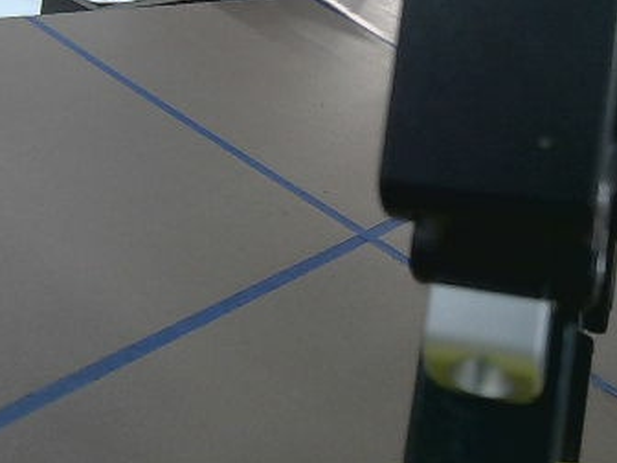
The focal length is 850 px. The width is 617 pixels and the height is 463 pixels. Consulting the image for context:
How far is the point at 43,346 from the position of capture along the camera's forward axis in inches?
17.64

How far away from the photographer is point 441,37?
107mm

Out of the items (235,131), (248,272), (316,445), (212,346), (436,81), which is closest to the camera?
(436,81)

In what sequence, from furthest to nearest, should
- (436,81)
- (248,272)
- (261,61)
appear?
(261,61)
(248,272)
(436,81)

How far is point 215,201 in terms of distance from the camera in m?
0.611

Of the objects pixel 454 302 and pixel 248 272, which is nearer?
pixel 454 302

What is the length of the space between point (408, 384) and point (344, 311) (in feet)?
0.225

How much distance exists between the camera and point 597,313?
7.58 inches

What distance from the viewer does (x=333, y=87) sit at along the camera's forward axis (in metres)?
0.857

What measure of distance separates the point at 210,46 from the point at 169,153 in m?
0.243

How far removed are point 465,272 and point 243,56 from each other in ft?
2.553

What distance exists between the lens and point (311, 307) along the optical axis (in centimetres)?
53.3

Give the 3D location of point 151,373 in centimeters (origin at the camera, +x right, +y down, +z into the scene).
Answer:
(-7.9, 7.2, 45.0)

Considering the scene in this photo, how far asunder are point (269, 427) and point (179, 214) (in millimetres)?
193

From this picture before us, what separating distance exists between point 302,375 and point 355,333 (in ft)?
0.188

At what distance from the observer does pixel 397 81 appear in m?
0.109

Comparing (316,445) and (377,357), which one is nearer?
(316,445)

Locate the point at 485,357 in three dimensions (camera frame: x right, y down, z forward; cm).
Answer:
(2.4, 1.7, 11.5)

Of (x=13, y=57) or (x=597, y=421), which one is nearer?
(x=597, y=421)

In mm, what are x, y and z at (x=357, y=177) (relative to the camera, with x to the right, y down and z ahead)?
(40, -45, 701)

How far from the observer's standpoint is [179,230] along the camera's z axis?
1.863 ft

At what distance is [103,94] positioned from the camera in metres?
0.704

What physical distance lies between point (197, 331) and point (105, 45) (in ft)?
1.304
